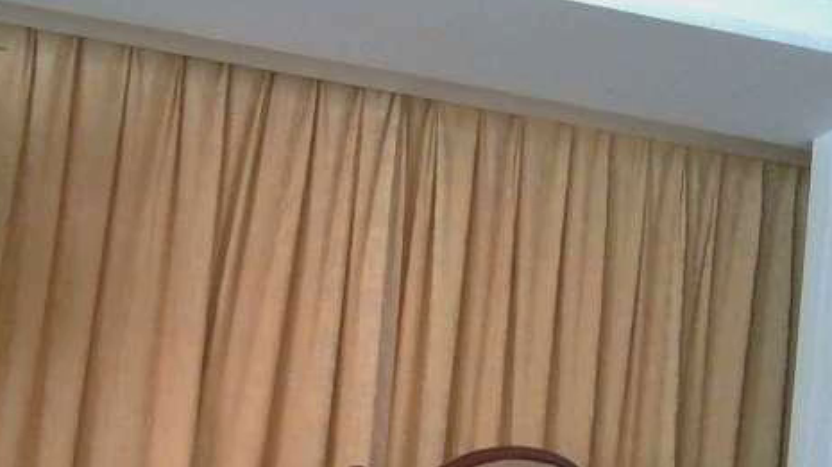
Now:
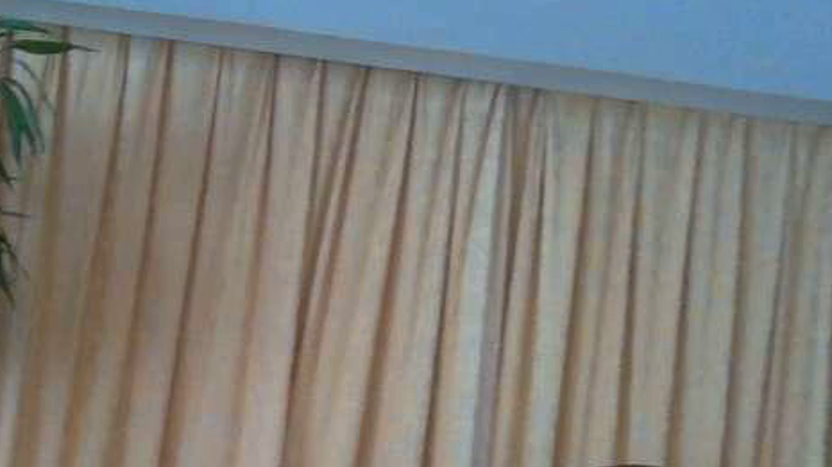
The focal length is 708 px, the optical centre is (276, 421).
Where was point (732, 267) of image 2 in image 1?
[599, 268]
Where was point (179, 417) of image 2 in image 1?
[94, 408]
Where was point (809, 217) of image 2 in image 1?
[663, 224]
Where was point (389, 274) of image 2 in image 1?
[294, 270]
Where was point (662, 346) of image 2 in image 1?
[540, 338]
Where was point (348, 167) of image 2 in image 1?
[254, 167]
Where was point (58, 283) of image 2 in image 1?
out of view
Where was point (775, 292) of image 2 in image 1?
[635, 291]
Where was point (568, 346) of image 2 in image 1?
[457, 338]
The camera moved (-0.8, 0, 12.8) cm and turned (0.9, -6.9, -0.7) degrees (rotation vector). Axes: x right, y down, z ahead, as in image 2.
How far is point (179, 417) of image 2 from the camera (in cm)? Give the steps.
Match in image 1: (94, 408)
Lens distortion: small
With the camera's turn undone = (94, 408) rotated by (-0.9, 6.9, 0.7) degrees = (183, 418)
Shift in x = 183 − 179 = 4 px, too small to triangulate
Estimated depth ≈ 241.2 cm
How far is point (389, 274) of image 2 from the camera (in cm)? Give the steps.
Match in image 1: (294, 270)
Lens distortion: small
With the camera's turn undone = (294, 270) rotated by (-0.9, 6.9, 0.7) degrees = (382, 281)
Shift in x = 382 − 389 = -7 px, too small to triangulate
Estimated depth ≈ 243.4 cm
